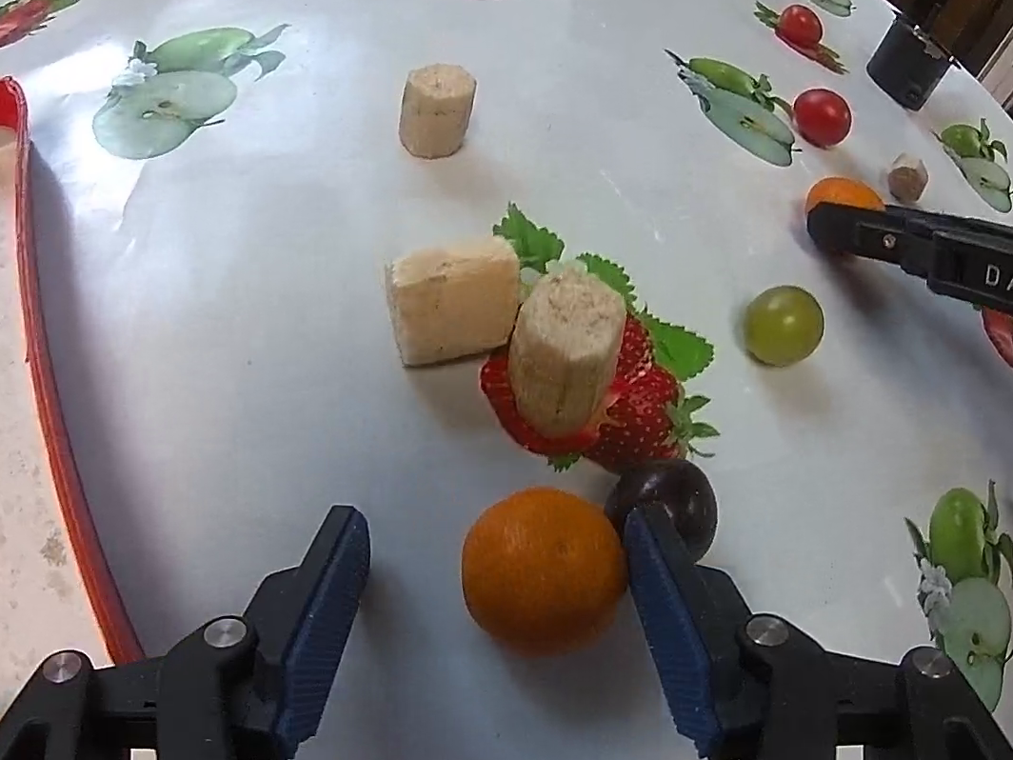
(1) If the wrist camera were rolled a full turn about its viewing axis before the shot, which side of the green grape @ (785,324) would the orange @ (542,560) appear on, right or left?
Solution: Left.
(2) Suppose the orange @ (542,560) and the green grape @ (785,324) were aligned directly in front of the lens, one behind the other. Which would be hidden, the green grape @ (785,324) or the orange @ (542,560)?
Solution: The green grape.
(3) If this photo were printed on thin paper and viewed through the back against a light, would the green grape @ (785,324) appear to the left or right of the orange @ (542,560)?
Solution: Left.
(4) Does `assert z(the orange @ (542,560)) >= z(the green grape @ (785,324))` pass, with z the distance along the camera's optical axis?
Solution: No.
